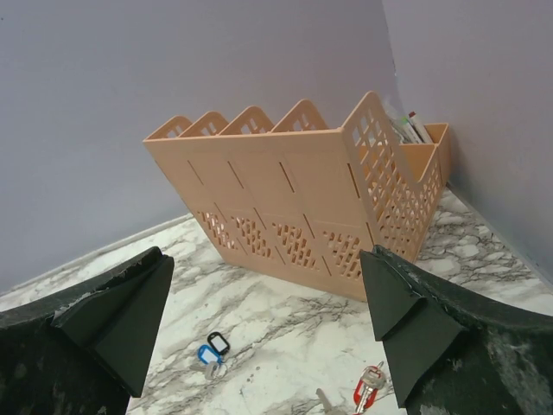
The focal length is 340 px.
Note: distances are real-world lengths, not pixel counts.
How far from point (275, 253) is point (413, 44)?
433 millimetres

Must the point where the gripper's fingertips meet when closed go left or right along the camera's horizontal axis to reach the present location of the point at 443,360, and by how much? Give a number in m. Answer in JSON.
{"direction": "right", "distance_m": 0.044}

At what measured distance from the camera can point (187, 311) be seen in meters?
0.59

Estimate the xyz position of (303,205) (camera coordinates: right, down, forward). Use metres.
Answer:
(0.028, -0.005, 0.386)

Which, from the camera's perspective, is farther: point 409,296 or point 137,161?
point 137,161

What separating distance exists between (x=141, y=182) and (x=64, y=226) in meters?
0.24

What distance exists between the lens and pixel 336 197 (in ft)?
1.14

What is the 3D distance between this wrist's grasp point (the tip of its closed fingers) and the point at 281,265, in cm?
38.3

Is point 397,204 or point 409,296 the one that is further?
point 397,204

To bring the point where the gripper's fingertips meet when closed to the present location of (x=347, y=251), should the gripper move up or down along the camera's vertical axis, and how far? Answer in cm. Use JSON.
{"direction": "down", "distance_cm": 2.9}

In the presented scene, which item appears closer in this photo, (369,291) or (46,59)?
(369,291)

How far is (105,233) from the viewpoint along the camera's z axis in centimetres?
86.6

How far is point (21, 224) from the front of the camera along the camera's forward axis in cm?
81.8

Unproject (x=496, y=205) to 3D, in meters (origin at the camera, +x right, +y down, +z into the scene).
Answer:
(0.323, -0.007, 0.499)

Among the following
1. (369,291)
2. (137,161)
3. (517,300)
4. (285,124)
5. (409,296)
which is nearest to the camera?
(409,296)

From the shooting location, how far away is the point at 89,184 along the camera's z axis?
78.0 centimetres

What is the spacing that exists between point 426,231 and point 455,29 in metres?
0.28

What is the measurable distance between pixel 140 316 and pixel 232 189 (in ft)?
1.10

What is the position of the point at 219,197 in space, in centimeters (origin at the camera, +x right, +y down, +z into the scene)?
(-8.5, -1.8, 48.0)

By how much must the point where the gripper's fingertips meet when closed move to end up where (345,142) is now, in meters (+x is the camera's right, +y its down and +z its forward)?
(0.063, -0.078, 0.143)

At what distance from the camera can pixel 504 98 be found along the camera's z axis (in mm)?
395

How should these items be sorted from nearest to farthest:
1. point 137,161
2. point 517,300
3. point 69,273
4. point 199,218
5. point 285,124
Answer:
point 285,124 → point 517,300 → point 199,218 → point 137,161 → point 69,273

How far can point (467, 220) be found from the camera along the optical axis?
510mm

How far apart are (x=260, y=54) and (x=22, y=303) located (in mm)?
812

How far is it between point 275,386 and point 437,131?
0.47 meters

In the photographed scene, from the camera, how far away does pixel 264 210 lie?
0.44 meters

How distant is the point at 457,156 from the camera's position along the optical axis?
1.878 ft
